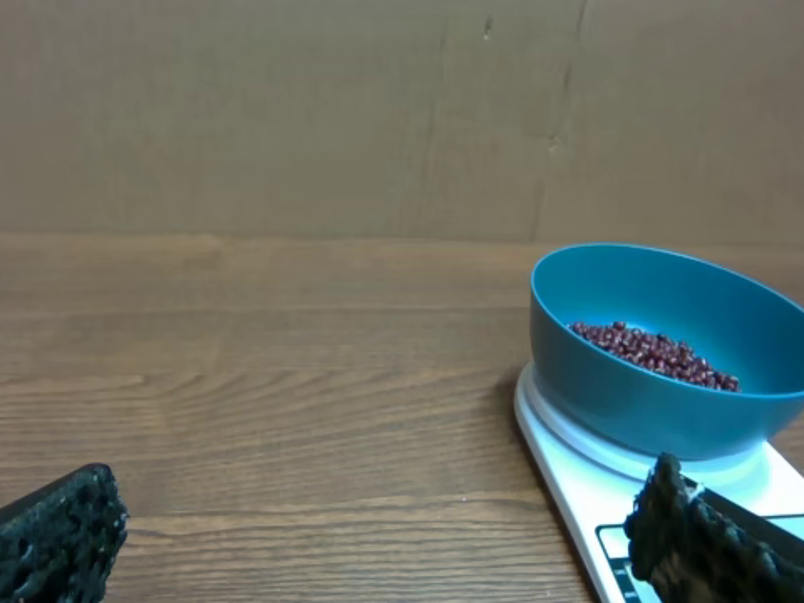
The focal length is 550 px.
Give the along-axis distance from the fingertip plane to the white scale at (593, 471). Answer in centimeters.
Close to 16 cm.
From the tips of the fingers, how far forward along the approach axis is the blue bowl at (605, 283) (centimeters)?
I'd say 29 cm.
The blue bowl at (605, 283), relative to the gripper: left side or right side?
Right for the blue bowl at (605, 283).
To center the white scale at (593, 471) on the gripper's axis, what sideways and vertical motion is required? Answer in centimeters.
Go 12 cm to the right and 15 cm down.
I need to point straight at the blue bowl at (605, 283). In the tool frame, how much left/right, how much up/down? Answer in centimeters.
The sideways and vertical offset from the gripper's axis to the blue bowl at (605, 283) is 16 cm to the right and 9 cm down.
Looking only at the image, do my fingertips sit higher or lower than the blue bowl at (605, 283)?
In the image, the fingertips appear lower than the blue bowl at (605, 283).
